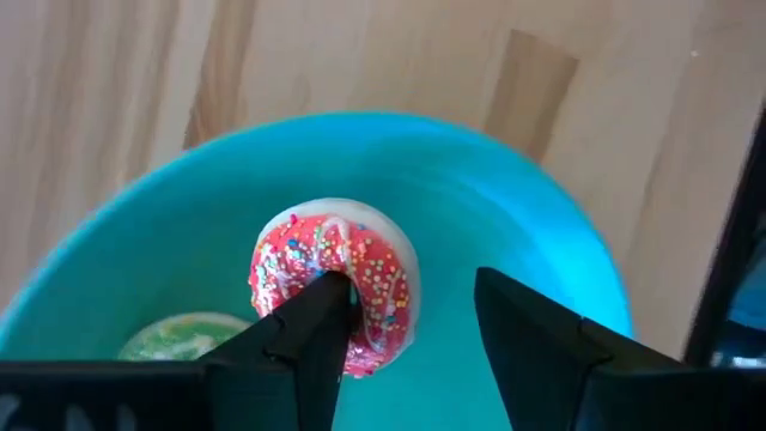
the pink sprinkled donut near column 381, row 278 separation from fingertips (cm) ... 1.8
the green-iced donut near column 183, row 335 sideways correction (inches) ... 2.6 left
